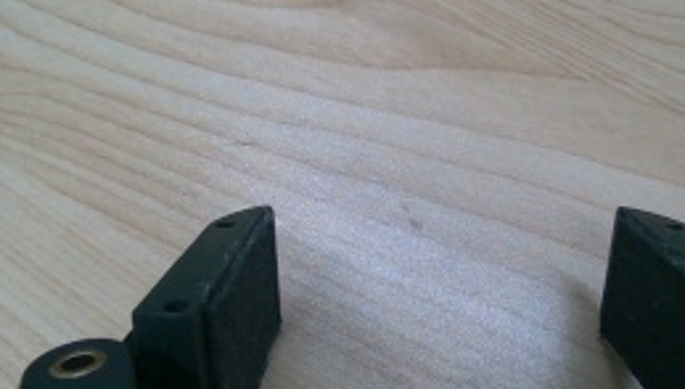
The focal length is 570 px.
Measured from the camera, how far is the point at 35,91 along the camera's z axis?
142 millimetres

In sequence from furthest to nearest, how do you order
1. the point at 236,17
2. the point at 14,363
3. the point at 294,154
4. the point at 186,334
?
the point at 236,17
the point at 294,154
the point at 14,363
the point at 186,334

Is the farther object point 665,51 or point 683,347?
point 665,51

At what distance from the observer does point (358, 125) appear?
0.423 ft

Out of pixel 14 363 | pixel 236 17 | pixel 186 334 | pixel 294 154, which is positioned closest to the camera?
pixel 186 334

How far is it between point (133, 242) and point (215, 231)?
0.131ft

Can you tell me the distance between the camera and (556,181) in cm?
11.8

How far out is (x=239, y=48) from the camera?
144 millimetres

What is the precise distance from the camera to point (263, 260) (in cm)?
8.6

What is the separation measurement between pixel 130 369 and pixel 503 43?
11.4 centimetres

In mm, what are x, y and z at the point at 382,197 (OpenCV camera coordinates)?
(8, 1, 119)

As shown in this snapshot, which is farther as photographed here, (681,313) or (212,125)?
(212,125)

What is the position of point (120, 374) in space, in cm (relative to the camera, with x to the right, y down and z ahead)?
(-2.4, 1.9, 6.2)

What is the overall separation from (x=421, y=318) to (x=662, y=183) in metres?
0.060

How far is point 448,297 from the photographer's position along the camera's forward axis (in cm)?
10.6

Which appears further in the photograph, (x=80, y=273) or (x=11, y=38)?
(x=11, y=38)

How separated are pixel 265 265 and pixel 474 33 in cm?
8.7

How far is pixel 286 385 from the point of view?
3.91 inches

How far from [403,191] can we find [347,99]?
28mm

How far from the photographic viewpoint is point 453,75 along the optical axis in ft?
0.444

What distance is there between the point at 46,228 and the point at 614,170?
11.9cm

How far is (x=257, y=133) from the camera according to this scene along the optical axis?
5.11 inches

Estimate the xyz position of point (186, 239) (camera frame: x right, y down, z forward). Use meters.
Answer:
(-0.031, 0.009, 0.117)
